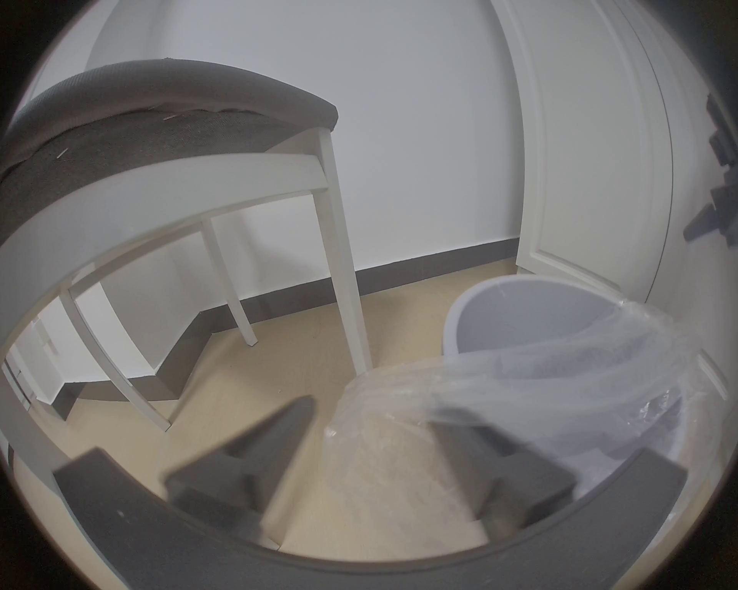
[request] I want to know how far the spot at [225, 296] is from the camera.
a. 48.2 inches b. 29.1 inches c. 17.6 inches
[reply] c
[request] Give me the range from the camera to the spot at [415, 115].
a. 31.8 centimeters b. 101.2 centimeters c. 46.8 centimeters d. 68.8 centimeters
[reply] c
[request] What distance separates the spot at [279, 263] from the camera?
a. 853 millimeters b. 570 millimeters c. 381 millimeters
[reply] b
